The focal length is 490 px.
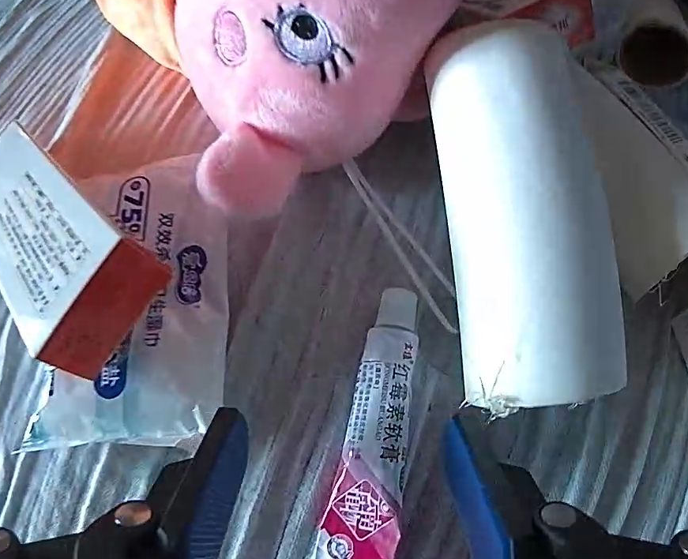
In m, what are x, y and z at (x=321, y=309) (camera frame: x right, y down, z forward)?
(-0.007, 0.009, 0.143)

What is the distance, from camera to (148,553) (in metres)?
0.067

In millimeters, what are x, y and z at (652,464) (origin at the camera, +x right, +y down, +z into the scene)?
(92, 54, 115)

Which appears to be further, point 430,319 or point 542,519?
point 430,319

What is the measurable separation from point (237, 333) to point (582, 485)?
0.110 metres

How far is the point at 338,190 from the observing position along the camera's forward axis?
161mm

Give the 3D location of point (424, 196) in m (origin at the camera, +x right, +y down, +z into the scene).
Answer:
(0.026, -0.027, 0.157)

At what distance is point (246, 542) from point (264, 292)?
7.4 cm

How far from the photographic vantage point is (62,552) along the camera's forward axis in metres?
0.063

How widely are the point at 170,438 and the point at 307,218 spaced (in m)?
0.081

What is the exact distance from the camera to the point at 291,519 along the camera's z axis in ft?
0.387

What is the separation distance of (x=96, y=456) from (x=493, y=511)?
0.116 m

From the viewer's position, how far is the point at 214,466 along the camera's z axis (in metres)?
0.090

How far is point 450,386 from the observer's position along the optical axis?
0.132 meters

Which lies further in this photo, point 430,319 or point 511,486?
point 430,319

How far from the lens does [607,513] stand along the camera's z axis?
0.112 meters

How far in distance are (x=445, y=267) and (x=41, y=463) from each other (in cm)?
14.5

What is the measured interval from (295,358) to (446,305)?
47 mm

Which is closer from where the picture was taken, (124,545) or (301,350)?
(124,545)

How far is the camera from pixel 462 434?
101 mm

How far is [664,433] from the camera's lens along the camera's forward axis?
0.118 meters
